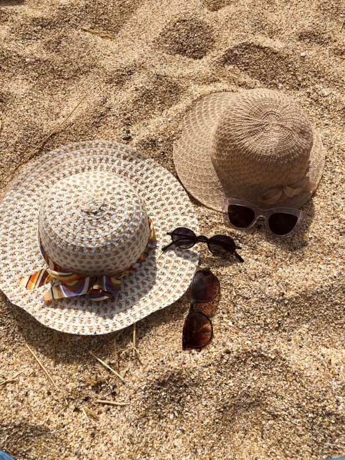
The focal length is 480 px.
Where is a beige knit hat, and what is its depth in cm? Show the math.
Location: (248, 150)
Opposite edges: (176, 142), (323, 159)
Apparent size = sqrt((323 - 176)**2 + (159 - 142)**2) = 148 px
Real size ~ 27.8 cm
Depth = focal length * real size / apparent size = 480 * 27.8 / 148 = 90.2 cm
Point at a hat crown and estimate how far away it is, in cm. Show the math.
Location: (93, 224)
Opposite edges: (41, 209), (147, 240)
Apparent size = sqrt((147 - 41)**2 + (240 - 209)**2) = 110 px
Real size ~ 17.6 cm
Depth = focal length * real size / apparent size = 480 * 17.6 / 110 = 76.8 cm
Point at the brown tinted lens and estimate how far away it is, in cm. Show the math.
Location: (197, 330)
Opposite edges: (195, 347), (197, 311)
Apparent size = sqrt((197 - 195)**2 + (347 - 311)**2) = 36 px
Real size ~ 6.2 cm
Depth = focal length * real size / apparent size = 480 * 6.2 / 36 = 82.7 cm
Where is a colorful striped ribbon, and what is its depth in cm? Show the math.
Location: (79, 281)
Opposite edges: (27, 288), (156, 243)
Apparent size = sqrt((156 - 27)**2 + (288 - 243)**2) = 137 px
Real size ~ 22.3 cm
Depth = focal length * real size / apparent size = 480 * 22.3 / 137 = 78.1 cm
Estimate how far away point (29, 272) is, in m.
0.82
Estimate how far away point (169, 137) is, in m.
1.03
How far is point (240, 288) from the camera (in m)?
0.88
